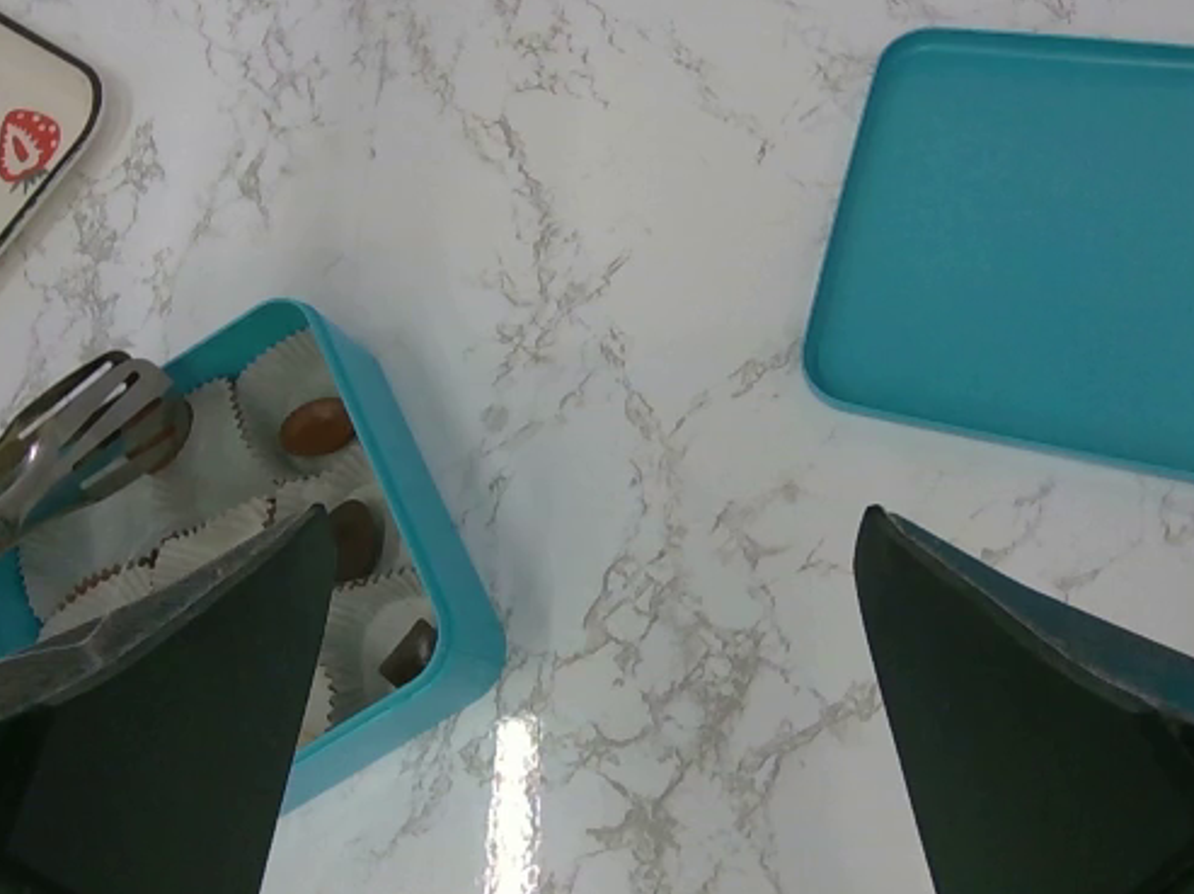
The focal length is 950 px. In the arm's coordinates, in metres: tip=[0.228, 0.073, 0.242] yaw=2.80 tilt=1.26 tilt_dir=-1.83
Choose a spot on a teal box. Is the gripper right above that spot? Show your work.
Teal box: pixel (463, 669)
Going straight down, the gripper lands at: (762, 679)
Gap right in the picture ≈ -0.106 m
Gap up in the picture ≈ 0.004 m
Picture right, in the arm's axes = (cos(yaw), sin(yaw)) = (cos(2.80), sin(2.80)) = (-0.942, 0.335)
Picture up, in the arm's axes = (-sin(yaw), cos(yaw)) = (-0.335, -0.942)
Move = gap right × picture right + gap up × picture up = -0.106 × (-0.942, 0.335) + 0.004 × (-0.335, -0.942) = (0.099, -0.039) m
Target = tip + move = (0.228, 0.073) + (0.099, -0.039) = (0.327, 0.034) m
Length of the move = √(0.099² + (-0.039)²) = 0.106 m
Lined up (within 0.02 m)? 0.106 ≥ 0.02, so no
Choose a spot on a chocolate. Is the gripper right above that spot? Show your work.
Chocolate: pixel (318, 427)
Going straight down, the gripper lands at: (762, 679)
Gap right in the picture ≈ -0.188 m
Gap up in the picture ≈ 0.114 m
Picture right, in the arm's axes = (cos(yaw), sin(yaw)) = (cos(2.80), sin(2.80)) = (-0.942, 0.335)
Picture up, in the arm's axes = (-sin(yaw), cos(yaw)) = (-0.335, -0.942)
Move = gap right × picture right + gap up × picture up = -0.188 × (-0.942, 0.335) + 0.114 × (-0.335, -0.942) = (0.139, -0.170) m
Target = tip + move = (0.228, 0.073) + (0.139, -0.170) = (0.367, -0.097) m
Length of the move = √(0.139² + (-0.170)²) = 0.220 m
Lined up (within 0.02 m)? 0.220 ≥ 0.02, so no
